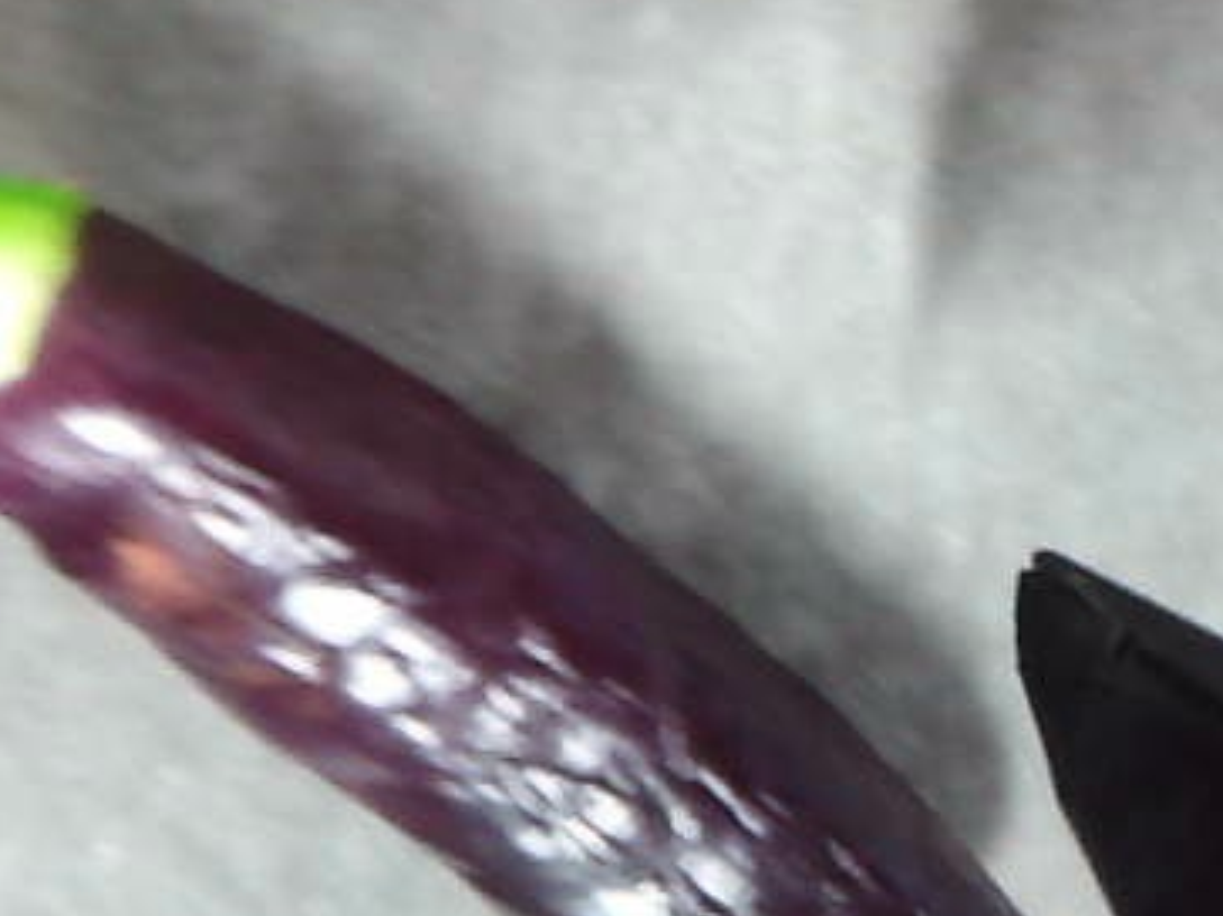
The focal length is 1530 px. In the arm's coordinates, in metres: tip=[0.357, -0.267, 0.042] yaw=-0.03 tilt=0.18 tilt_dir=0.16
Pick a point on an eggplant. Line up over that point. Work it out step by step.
Eggplant: at (483, 708)
Going straight down, the gripper lands at: (503, 601)
Gap right in the image ≈ -0.002 m
Gap up in the image ≈ -0.009 m
Image right, in the arm's axes = (cos(yaw), sin(yaw)) = (cos(-0.03), sin(-0.03)) = (1.000, -0.030)
Image up, in the arm's axes = (-sin(yaw), cos(yaw)) = (0.030, 1.000)
Move = gap right × image right + gap up × image up = -0.002 × (1.000, -0.030) + (-0.009) × (0.030, 1.000) = (-0.002, -0.009) m
New position = tip + move = (0.357, -0.267) + (-0.002, -0.009) = (0.355, -0.276) m
Length of the move = √((-0.002)² + (-0.009)²) = 0.009 m
Lined up already (within 0.02 m)? 0.009 < 0.02, so yes
